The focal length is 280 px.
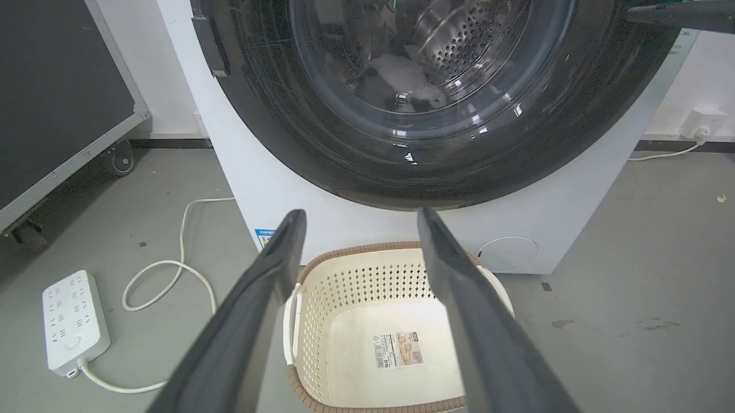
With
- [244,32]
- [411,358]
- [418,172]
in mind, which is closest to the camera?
[244,32]

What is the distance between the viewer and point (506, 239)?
0.506 meters

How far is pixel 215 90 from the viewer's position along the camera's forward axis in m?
0.361

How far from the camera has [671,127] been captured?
87.4 centimetres

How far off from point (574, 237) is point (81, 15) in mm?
1355

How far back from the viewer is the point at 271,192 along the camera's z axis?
475 millimetres

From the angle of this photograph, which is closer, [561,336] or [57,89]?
[561,336]

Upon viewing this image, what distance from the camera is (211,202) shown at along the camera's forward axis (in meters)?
0.848

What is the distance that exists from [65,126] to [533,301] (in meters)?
1.259

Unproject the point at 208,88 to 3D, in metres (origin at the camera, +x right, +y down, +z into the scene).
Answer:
(-0.206, -0.148, 0.361)

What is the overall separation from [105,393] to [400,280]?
56.1cm

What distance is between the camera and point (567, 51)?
0.289 meters

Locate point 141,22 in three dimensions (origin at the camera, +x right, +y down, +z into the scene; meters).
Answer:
(-0.684, -0.548, 0.811)

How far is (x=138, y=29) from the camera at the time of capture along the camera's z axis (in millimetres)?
823

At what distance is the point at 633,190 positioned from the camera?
786 millimetres

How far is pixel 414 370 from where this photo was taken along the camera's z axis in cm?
46.8

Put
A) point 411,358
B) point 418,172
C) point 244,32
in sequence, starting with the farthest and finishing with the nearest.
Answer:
point 411,358 → point 418,172 → point 244,32

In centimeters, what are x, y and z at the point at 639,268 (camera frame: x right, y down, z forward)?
(61.4, 15.0, 59.8)

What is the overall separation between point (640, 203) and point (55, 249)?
163.9 cm

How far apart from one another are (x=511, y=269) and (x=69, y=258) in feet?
3.583

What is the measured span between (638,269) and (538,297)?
0.261 meters

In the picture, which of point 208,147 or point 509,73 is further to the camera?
point 208,147

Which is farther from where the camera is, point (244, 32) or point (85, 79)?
point (85, 79)
